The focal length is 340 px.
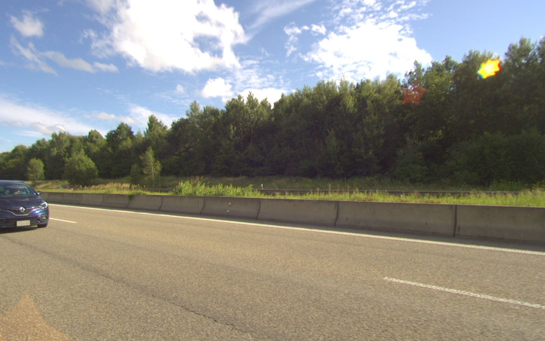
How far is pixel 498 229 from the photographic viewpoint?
8376mm

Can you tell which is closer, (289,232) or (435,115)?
(289,232)

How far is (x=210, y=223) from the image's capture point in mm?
12676

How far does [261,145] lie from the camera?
68310mm

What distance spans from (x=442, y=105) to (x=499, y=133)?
44.9ft

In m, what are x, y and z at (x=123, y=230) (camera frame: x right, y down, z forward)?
(-4.82, 1.89, 10.91)

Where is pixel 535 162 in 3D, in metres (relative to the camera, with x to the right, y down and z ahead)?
(24.81, -0.72, 32.82)

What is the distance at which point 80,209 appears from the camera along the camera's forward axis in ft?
70.7

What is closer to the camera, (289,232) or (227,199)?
(289,232)

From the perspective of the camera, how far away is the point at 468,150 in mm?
38647

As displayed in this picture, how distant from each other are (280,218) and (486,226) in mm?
6479

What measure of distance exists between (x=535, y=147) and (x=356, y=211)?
3121cm

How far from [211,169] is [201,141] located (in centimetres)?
982

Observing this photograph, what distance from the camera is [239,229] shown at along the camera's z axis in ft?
36.1

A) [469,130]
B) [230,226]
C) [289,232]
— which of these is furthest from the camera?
[469,130]

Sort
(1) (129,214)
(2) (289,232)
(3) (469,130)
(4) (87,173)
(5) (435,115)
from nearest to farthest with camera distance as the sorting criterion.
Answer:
(2) (289,232)
(1) (129,214)
(3) (469,130)
(5) (435,115)
(4) (87,173)

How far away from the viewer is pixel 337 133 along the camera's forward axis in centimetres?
5032

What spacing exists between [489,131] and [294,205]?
130 feet

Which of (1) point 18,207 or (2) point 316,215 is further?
(1) point 18,207

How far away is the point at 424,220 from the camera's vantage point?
31.2 ft

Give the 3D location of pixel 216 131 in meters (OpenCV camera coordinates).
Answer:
(-12.20, -8.18, 74.57)

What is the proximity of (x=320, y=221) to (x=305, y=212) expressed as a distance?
0.76m

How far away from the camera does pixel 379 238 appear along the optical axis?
8904mm
